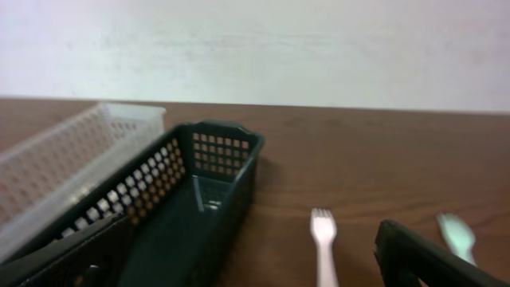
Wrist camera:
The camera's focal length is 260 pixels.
From the end effector fingertips to the dark basket @ <181, 188> it is 28.5 cm.
Compared with the jaws, the white handle @ <327, 272> is off to the right.
The distance from the fingertips to the white fork @ <323, 226> is 22.9 cm.
The gripper's vertical error to the white handle @ <327, 272>, expressed in its own frame, is 15.2 cm down.
